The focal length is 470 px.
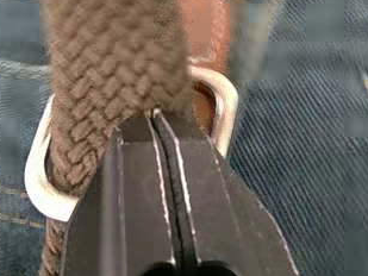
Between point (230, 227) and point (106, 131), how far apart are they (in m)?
0.04

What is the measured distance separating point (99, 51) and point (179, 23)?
0.67 inches

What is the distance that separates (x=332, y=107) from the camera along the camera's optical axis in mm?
133

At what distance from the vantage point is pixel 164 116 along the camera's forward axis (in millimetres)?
82

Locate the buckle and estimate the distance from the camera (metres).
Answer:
[211, 103], 0.110 metres

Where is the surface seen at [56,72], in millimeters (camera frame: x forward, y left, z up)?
(94, 27, 14)

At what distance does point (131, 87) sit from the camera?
3.43 inches

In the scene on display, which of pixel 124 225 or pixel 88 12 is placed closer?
pixel 124 225

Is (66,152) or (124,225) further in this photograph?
(66,152)

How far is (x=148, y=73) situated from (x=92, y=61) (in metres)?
0.01

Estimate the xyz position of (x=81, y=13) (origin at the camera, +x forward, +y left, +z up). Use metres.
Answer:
(0.089, 0.020, 0.025)

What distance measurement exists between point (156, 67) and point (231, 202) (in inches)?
1.25

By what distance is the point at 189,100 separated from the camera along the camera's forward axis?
9.2 centimetres

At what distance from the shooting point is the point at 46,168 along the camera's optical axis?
96 mm

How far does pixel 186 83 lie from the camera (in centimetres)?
9.1

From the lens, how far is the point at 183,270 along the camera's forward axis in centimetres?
6.3

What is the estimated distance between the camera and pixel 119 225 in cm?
6.2

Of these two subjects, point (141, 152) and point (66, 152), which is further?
point (66, 152)
